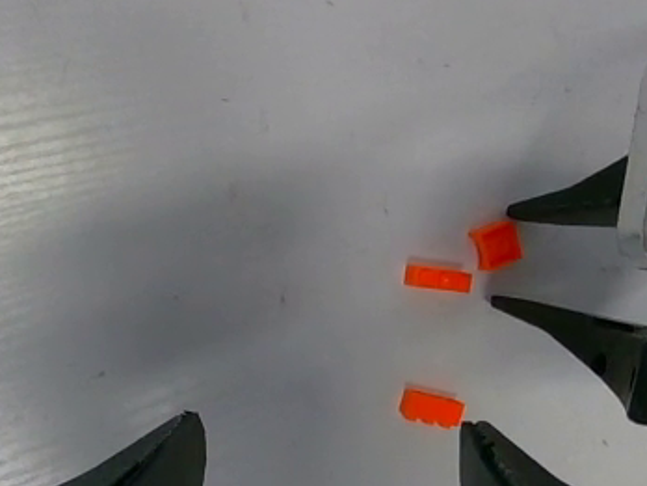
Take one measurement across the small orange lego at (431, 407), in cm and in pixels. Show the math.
Physical size: about 2.5 cm
Edges: (402, 401), (462, 415)
Apparent size = sqrt((462 - 402)^2 + (415 - 401)^2) = 62 px
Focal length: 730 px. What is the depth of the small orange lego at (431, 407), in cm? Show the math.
Depth = focal length * physical size / apparent size = 730 * 2.5 / 62 = 29.4 cm
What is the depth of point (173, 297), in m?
0.246
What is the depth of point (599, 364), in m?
0.225
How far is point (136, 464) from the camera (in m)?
0.112
